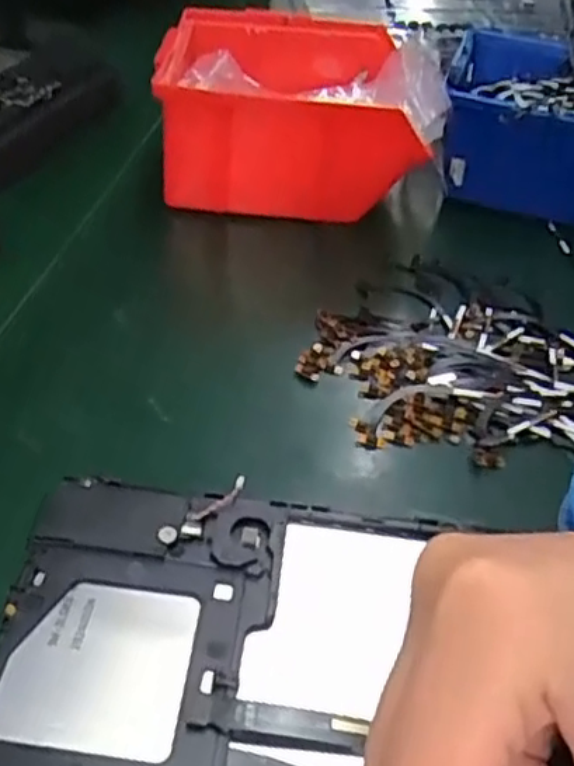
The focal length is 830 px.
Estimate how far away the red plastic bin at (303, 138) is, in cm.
44.2
